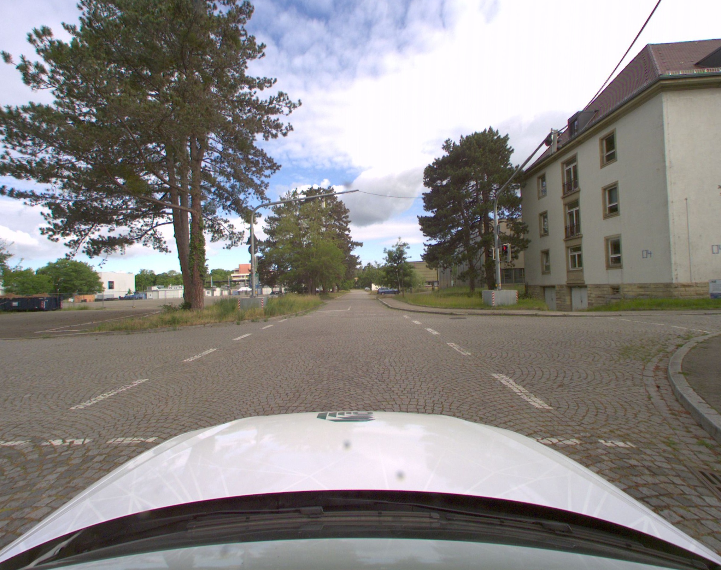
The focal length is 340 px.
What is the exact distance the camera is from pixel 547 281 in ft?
107

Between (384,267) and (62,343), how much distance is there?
38666 millimetres

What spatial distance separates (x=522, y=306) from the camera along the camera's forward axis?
1878cm

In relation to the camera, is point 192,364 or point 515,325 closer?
point 192,364

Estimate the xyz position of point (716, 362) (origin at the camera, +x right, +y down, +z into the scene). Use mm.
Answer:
(5984, 1291, 6199)

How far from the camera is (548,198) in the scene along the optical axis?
31735 mm

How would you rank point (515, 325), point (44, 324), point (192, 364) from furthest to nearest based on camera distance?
1. point (44, 324)
2. point (515, 325)
3. point (192, 364)

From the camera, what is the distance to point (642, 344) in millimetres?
8220

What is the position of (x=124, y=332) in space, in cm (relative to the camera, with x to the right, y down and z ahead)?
(-960, 190, 1333)

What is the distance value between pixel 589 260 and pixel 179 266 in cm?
2870

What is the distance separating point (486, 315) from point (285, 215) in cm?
4015

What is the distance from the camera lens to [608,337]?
9254 mm

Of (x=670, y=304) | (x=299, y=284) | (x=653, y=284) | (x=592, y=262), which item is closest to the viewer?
(x=670, y=304)

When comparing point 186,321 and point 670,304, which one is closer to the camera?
point 186,321

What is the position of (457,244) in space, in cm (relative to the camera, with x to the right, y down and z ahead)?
(953, -403, 3502)

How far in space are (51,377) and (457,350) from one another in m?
8.24

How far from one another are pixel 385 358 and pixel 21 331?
60.4ft

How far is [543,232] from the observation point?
108ft

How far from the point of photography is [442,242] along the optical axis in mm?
37660

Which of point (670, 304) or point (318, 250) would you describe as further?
point (318, 250)

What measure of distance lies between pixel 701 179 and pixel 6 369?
30.2 m

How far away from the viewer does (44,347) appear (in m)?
10.2

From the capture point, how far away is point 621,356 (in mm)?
7133
